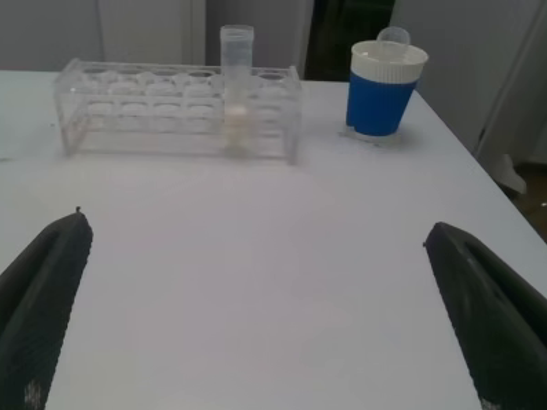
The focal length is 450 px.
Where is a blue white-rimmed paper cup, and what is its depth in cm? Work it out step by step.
Location: (385, 76)
Edges: (383, 135), (390, 41)
Apparent size = sqrt((390 - 383)**2 + (135 - 41)**2) = 94 px
Physical size ~ 9.5 cm
Depth = focal length * physical size / apparent size = 450 * 9.5 / 94 = 45.5 cm
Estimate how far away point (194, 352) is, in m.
0.28
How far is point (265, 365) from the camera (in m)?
0.27
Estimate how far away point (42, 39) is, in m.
1.29
